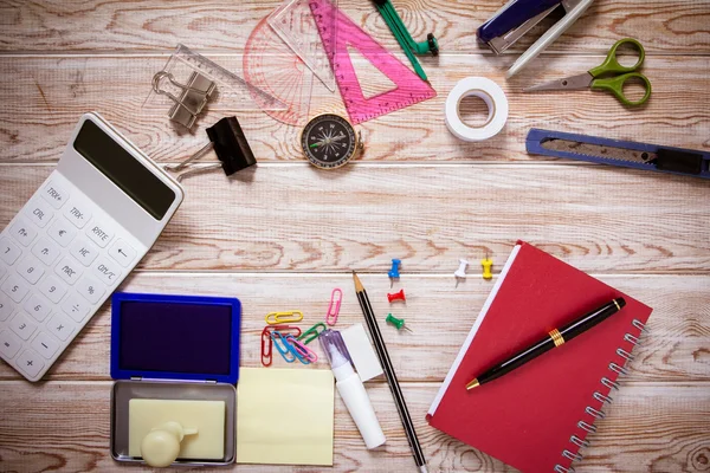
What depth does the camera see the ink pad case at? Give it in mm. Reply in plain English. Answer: Its depth is about 624 mm.
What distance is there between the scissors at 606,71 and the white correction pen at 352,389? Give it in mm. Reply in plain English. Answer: About 330 mm apart.
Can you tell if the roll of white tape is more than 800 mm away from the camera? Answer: no
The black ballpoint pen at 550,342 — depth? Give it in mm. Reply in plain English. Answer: I'd say 609 mm.
